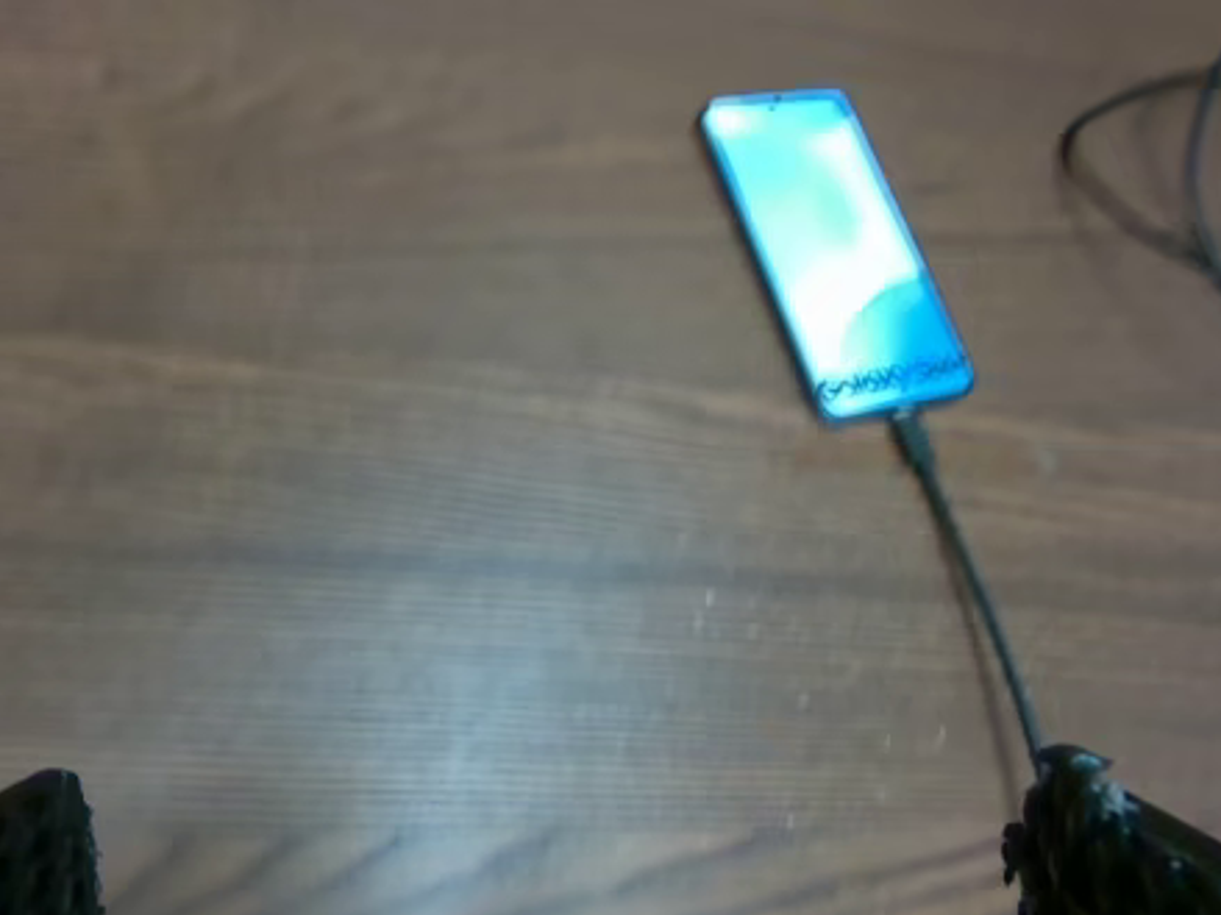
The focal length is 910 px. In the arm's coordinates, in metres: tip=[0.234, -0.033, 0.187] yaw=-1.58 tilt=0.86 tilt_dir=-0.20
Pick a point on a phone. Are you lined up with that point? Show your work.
Phone: pixel (841, 257)
Spot straight below the gripper: (383, 846)
Gap right in the picture ≈ 0.176 m
Gap up in the picture ≈ 0.237 m
Picture right, in the arm's axes = (cos(yaw), sin(yaw)) = (cos(-1.58), sin(-1.58)) = (-0.009, -1.000)
Picture up, in the arm's axes = (-sin(yaw), cos(yaw)) = (1.000, -0.009)
Move = gap right × picture right + gap up × picture up = 0.176 × (-0.009, -1.000) + 0.237 × (1.000, -0.009) = (0.235, -0.178) m
New position = tip + move = (0.234, -0.033) + (0.235, -0.178) = (0.469, -0.211) m
Distance to move = √(0.235² + (-0.178)²) = 0.295 m
Lined up (within 0.02 m)? 0.295 ≥ 0.02, so no
